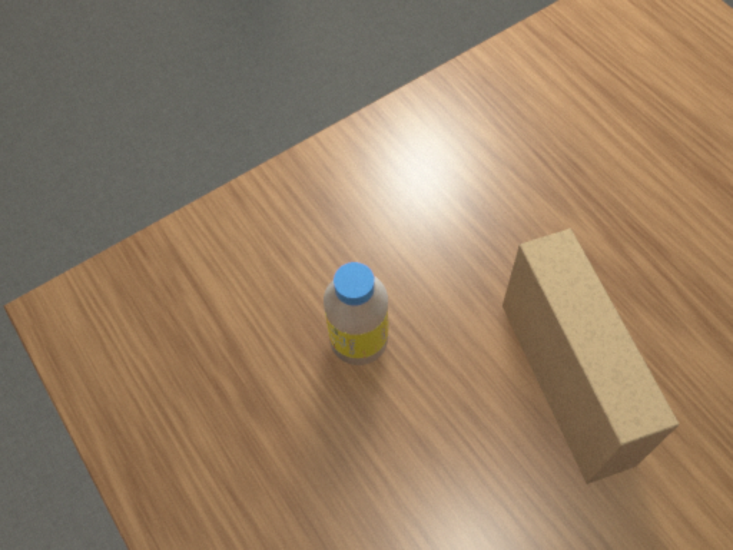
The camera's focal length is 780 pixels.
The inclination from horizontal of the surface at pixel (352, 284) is 0°.
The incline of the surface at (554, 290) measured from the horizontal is 1°.
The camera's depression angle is 61°.
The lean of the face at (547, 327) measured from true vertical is 0°.
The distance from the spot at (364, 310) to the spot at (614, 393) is 0.19 meters.
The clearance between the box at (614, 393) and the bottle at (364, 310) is 0.10 meters.
